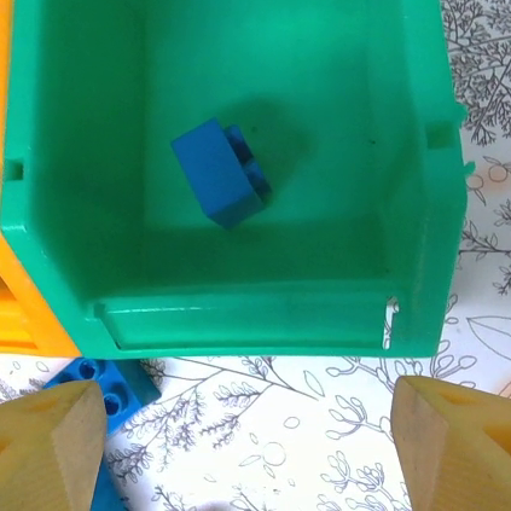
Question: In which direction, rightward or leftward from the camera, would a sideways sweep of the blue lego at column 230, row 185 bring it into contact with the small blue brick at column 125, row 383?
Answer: leftward

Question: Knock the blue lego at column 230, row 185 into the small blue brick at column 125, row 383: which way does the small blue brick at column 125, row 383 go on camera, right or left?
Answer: left

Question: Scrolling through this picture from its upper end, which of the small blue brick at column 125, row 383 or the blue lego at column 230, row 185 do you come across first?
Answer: the blue lego

